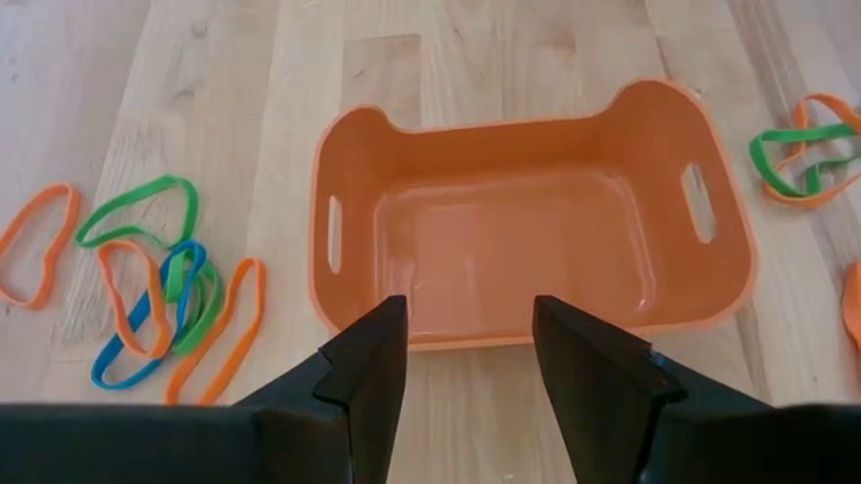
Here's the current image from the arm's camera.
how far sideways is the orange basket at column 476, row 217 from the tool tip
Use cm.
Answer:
1.1 right
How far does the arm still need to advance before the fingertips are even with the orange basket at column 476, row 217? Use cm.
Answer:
11.5
